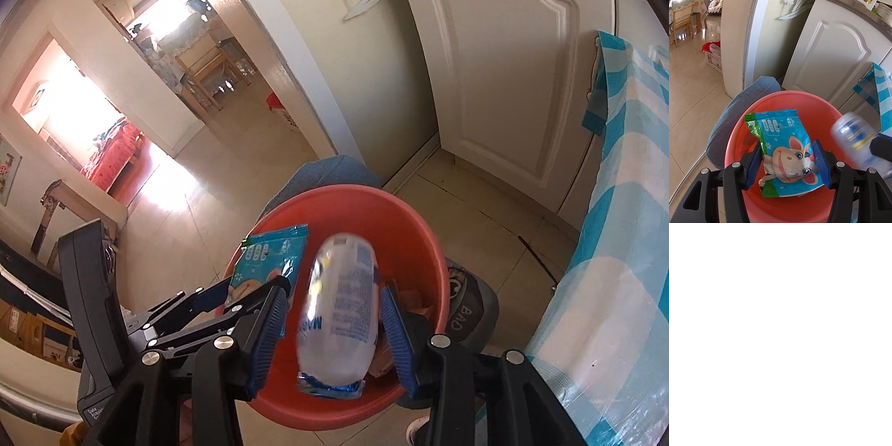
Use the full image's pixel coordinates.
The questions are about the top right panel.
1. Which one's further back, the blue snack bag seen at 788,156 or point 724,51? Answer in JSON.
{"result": "point 724,51"}
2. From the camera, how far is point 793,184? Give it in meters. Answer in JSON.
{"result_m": 0.088}
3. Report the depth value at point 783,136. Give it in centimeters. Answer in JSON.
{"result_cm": 12.0}
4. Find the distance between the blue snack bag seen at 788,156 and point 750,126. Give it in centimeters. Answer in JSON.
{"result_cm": 5.6}
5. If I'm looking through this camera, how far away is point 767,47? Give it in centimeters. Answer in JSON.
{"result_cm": 49.2}
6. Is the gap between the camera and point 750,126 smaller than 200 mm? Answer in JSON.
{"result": true}
